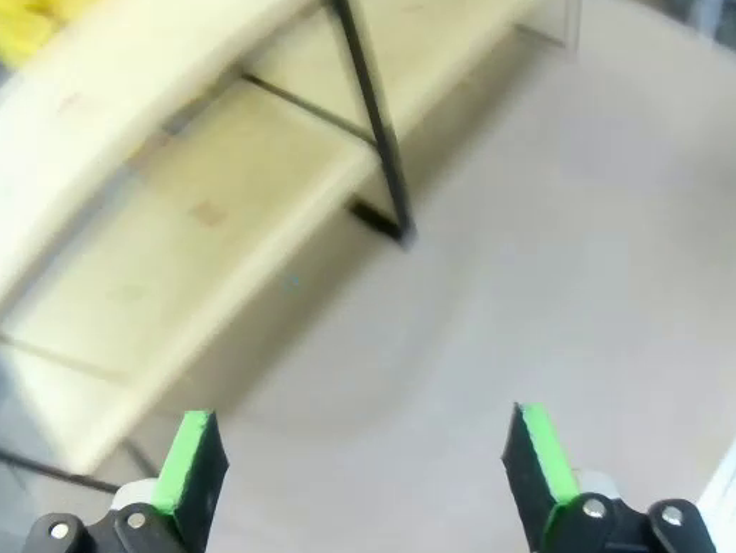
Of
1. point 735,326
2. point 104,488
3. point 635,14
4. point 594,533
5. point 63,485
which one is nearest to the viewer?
point 594,533

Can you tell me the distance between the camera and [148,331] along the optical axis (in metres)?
0.421

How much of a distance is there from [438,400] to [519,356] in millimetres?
96

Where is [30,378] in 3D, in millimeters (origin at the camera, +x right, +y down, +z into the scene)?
(-331, 100, 424)

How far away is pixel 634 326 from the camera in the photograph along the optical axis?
1.643ft

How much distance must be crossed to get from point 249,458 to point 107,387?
7.14 inches

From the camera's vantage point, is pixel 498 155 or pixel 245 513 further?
pixel 498 155

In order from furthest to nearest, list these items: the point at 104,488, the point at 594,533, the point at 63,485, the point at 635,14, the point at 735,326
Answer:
the point at 635,14 > the point at 63,485 > the point at 735,326 > the point at 104,488 > the point at 594,533

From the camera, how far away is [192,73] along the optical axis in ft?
0.888

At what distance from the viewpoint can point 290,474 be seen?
50.4 cm

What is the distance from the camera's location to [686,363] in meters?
0.471

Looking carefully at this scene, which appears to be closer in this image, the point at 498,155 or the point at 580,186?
the point at 580,186

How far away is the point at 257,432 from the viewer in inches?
20.87

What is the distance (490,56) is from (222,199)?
47.2 cm

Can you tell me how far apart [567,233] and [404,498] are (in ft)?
1.117

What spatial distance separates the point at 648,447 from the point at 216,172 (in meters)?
0.511

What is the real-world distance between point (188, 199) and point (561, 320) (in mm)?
402

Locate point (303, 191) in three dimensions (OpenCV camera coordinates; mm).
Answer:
(-57, -76, 452)

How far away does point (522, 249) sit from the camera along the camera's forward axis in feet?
1.853

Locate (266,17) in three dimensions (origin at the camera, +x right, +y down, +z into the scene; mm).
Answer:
(-61, -158, 285)

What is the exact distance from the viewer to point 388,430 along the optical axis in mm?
507

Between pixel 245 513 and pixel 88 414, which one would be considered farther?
pixel 245 513

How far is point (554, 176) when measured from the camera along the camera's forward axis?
0.597 m
